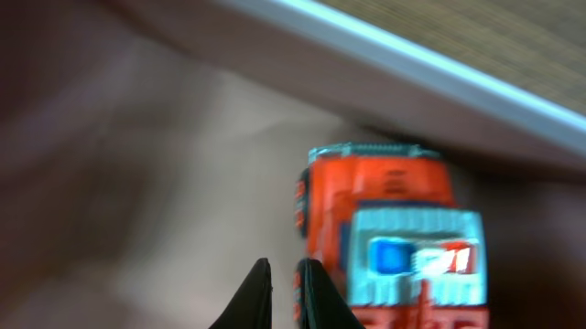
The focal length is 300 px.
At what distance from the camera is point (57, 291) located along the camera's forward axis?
0.150 m

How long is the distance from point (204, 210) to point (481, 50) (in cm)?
16.6

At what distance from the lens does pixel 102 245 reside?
5.88 inches

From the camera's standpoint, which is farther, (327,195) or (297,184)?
(297,184)

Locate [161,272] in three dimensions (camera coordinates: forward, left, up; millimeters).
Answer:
(150, 65, -56)

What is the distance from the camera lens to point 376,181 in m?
0.111

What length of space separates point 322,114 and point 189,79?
2.71 inches

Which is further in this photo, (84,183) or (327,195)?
(84,183)

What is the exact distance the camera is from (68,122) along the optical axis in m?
0.149

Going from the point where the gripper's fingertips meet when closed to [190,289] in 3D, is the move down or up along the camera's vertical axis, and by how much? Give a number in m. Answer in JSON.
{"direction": "down", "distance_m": 0.029}

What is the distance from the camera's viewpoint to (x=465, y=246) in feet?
0.305

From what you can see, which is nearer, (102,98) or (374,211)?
(374,211)

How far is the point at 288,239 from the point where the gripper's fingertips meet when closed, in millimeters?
57

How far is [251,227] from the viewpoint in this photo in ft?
0.494

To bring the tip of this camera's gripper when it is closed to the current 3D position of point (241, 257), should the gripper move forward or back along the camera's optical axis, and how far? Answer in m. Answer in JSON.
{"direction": "forward", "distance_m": 0.056}

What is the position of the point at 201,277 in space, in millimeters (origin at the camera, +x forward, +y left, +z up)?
(150, 45, -58)

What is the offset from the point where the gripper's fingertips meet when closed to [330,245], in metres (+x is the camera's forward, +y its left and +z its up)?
(0.005, -0.014, 0.007)

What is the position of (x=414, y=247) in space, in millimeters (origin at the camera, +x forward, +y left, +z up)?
(93, -39, -26)

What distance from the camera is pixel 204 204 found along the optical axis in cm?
15.0

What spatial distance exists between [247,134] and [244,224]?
0.149 ft

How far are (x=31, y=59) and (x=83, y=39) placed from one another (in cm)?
2.8

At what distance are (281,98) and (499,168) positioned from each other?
10.9cm

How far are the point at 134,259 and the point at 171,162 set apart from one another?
5.3 centimetres

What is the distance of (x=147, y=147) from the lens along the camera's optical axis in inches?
5.83

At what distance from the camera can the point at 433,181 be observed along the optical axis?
11.2cm
